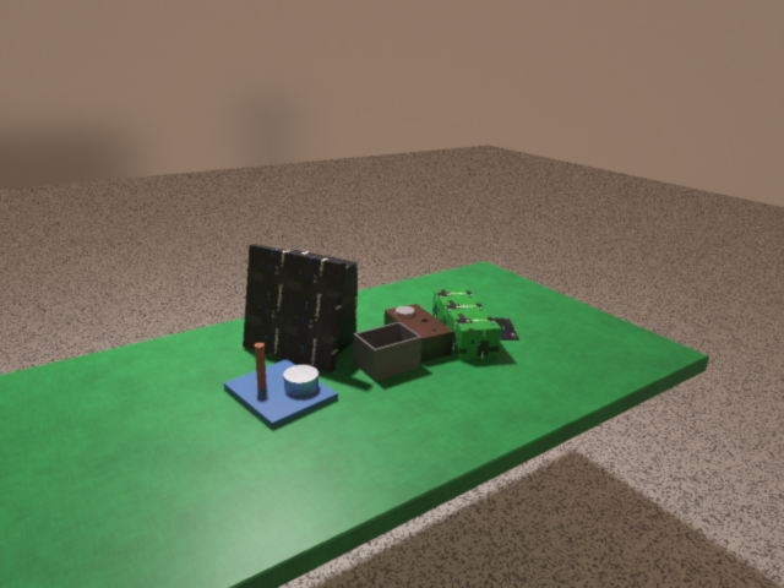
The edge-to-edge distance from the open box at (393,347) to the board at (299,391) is 2.7 inches.
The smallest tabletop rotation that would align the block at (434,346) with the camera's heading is 28 deg.
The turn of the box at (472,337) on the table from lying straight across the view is 79 deg.
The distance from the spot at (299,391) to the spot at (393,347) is 5.9 inches.
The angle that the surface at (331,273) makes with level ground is 79 deg.
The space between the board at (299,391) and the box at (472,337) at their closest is 8.4 inches.
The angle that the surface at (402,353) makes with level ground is 90 deg.
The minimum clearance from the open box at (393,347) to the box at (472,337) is 2.6 inches.
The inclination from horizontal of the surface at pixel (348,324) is 90 deg.
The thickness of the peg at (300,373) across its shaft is 1.8 inches.
